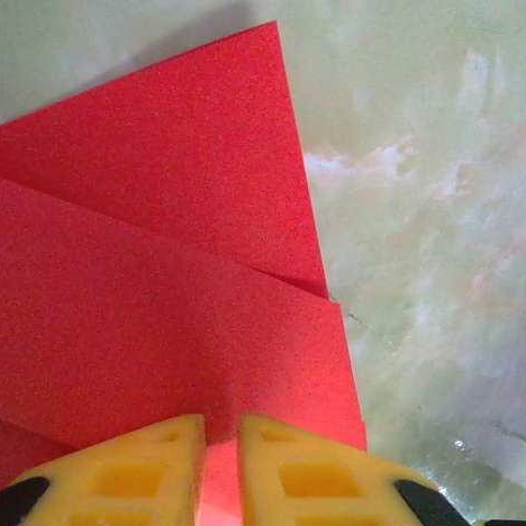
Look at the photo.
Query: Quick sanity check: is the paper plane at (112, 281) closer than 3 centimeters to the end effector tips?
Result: No.
